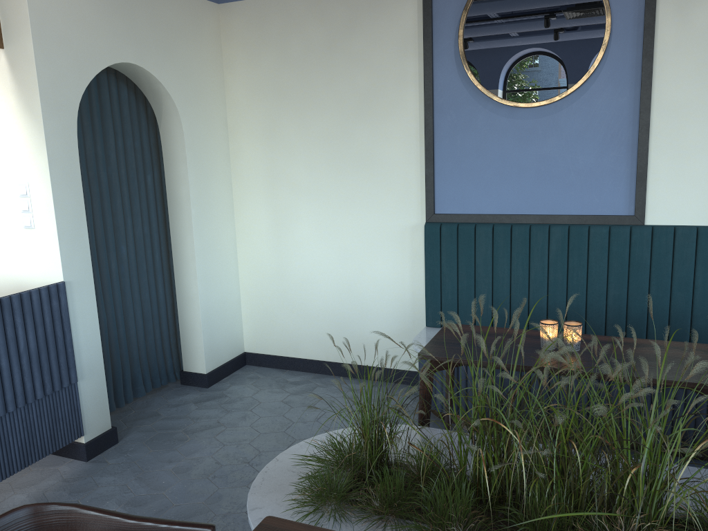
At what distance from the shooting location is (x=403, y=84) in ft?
12.9

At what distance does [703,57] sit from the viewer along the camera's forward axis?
327 cm

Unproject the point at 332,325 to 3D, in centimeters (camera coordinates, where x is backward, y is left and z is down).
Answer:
(-448, 16, 44)

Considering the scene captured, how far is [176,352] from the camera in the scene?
4.50 meters

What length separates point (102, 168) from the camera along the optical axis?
12.6ft

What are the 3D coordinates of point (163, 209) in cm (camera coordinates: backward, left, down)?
(-431, 134, -40)

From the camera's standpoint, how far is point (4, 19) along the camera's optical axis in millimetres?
3031

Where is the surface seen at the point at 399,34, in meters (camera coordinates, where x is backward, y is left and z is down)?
(-3.88, -0.29, -1.46)

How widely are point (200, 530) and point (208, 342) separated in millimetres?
2899

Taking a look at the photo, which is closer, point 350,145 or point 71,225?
point 71,225

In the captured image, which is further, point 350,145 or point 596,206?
point 350,145

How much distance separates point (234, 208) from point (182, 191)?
533 millimetres

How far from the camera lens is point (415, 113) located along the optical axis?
3.94 m

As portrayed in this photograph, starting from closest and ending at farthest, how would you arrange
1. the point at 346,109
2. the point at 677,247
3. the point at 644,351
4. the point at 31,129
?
the point at 644,351 < the point at 31,129 < the point at 677,247 < the point at 346,109

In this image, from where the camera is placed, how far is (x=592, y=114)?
11.6ft

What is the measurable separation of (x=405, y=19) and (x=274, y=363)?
8.61 feet

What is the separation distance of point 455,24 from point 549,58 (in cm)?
60

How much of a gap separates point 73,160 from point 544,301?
2.81m

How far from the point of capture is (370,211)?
4.19m

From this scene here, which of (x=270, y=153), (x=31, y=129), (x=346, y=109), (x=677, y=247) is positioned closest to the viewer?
(x=31, y=129)

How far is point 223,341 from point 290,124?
65.6 inches

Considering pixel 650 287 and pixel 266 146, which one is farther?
pixel 266 146

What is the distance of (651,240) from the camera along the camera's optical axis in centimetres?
351
